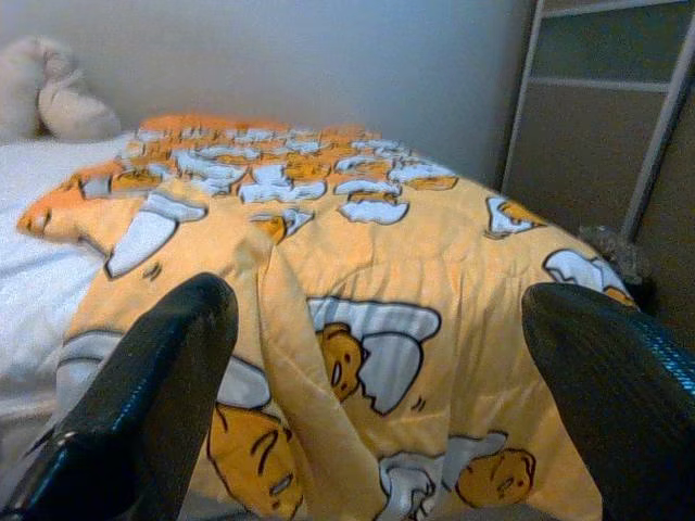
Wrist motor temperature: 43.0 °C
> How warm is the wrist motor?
The wrist motor is at 43.0 °C.
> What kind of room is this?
A bedroom.
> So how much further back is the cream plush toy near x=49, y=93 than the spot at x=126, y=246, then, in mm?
~755 millimetres
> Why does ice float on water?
Ice floats because it is less dense than liquid water.
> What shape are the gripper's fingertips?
Long with rounded tips.
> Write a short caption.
A robot gripper reaches towards a bed draped with a cartoon-patterned blanket.
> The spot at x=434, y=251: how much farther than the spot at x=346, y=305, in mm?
~90 millimetres
